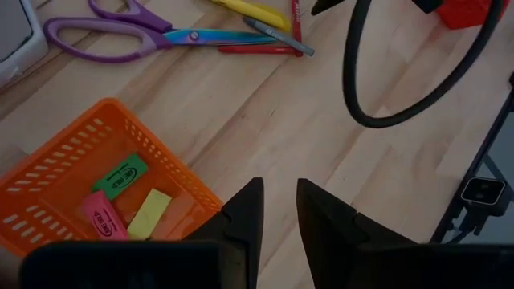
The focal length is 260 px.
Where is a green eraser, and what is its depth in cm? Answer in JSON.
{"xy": [132, 168], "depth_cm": 23.4}
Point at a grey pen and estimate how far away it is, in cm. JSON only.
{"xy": [254, 23], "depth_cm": 28.4}
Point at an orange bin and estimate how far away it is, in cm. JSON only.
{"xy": [45, 188], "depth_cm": 21.2}
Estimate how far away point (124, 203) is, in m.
0.236
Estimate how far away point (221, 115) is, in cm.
27.4
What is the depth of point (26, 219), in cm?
19.0
